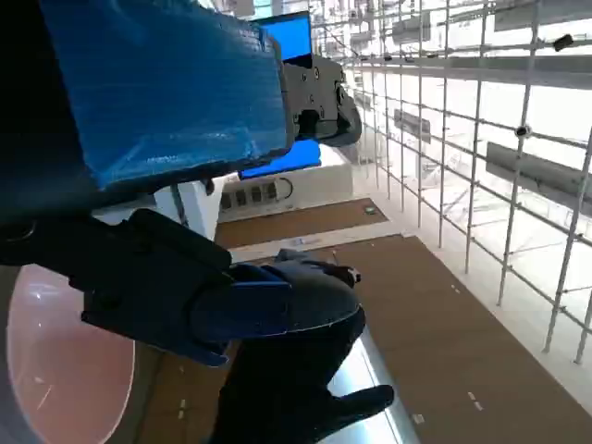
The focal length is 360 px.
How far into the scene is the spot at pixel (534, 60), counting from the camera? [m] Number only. 2.38
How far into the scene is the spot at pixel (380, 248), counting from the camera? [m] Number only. 3.72
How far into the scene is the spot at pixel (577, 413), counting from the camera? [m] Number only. 1.90
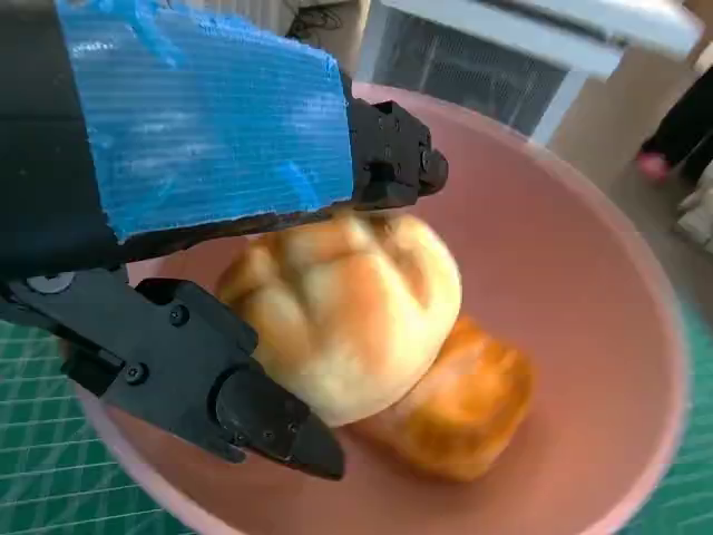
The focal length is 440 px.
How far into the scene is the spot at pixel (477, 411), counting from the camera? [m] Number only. 0.16
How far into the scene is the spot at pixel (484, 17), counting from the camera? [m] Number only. 0.87
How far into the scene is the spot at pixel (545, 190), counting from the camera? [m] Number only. 0.21
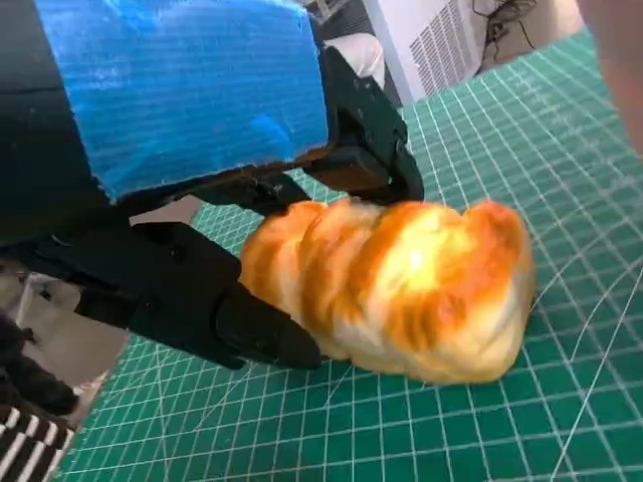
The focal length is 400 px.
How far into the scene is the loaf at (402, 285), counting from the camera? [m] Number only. 0.12
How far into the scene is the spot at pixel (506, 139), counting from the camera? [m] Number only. 0.22
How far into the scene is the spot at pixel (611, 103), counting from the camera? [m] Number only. 0.20
